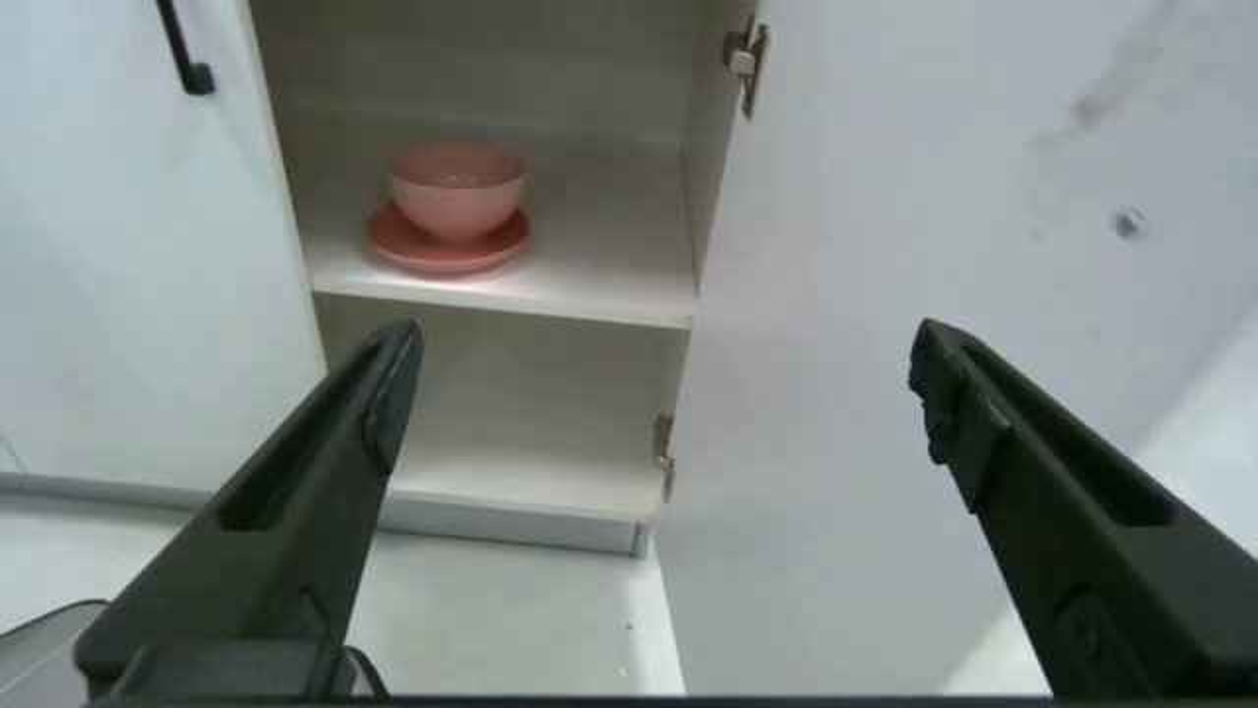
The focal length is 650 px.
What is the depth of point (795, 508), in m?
0.41
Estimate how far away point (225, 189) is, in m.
0.52
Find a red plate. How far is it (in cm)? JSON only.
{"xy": [407, 246], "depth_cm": 63.9}
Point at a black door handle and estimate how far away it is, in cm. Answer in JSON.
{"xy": [193, 71], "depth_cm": 45.4}
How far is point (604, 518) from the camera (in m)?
0.79
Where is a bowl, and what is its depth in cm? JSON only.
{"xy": [464, 209], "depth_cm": 62.8}
